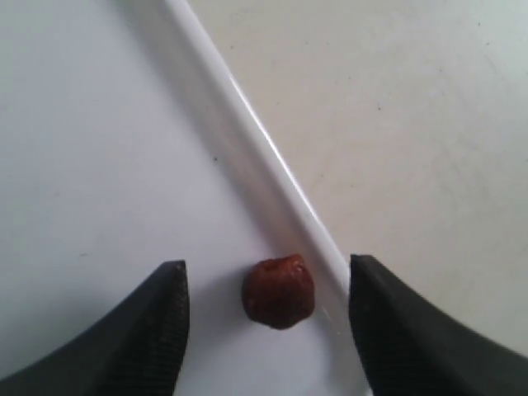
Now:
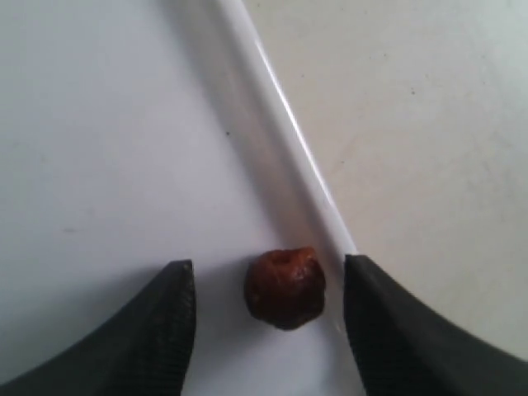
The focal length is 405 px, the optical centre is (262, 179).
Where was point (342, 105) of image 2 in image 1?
[316, 125]
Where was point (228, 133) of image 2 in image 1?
[215, 158]
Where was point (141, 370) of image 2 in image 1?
on the gripper
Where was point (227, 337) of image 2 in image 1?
[231, 342]
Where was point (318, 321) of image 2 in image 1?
[310, 321]
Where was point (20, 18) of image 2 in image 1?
[31, 80]
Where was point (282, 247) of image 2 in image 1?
[273, 256]
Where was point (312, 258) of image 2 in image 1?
[299, 264]
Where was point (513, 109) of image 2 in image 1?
[475, 114]
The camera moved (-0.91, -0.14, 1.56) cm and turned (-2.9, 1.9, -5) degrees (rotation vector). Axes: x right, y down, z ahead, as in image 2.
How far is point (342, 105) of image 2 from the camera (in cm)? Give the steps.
Match in image 1: (316, 125)
Lens distortion: small
With the camera's turn undone = (316, 125) rotated by (2.9, -1.9, 5) degrees = (308, 109)
Disparity in x = 308 - 342 = -34 px
Pixels from centre = 308 - 262 = 46 px
Depth = (focal length * move right - pixels from centre * move ahead) / disparity = (405 * (-0.91) - 46 * 1.56) / (-34) = (-368.55 - 71.76) / (-34) = -440.31 / (-34) = 13.0 cm
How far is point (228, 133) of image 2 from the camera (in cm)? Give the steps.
Match in image 1: (215, 158)
Lens distortion: small
With the camera's turn undone = (215, 158) rotated by (2.9, -1.9, 5) degrees = (204, 133)
Disparity in x = 204 - 228 = -24 px
Pixels from centre = 204 - 262 = -58 px
Depth = (focal length * move right - pixels from centre * move ahead) / disparity = (405 * (-0.91) - (-58) * 1.56) / (-24) = (-368.55 - (-90.48)) / (-24) = -278.07 / (-24) = 11.6 cm
